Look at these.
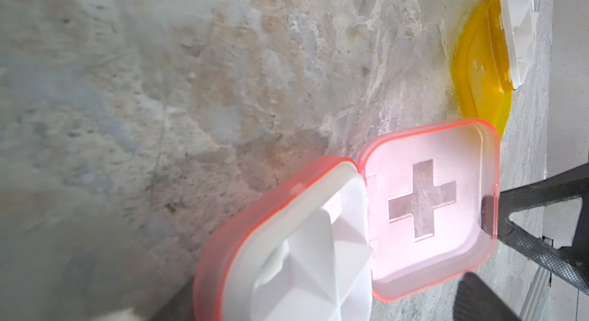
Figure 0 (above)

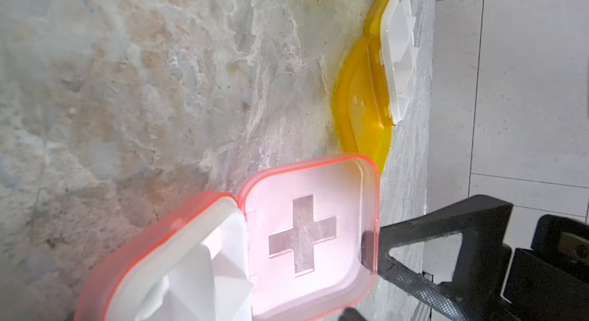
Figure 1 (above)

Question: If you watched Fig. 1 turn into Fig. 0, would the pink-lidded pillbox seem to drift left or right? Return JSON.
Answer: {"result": "right"}

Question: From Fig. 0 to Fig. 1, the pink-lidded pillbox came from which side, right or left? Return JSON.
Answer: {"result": "right"}

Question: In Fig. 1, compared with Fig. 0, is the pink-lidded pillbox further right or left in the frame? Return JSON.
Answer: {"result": "left"}

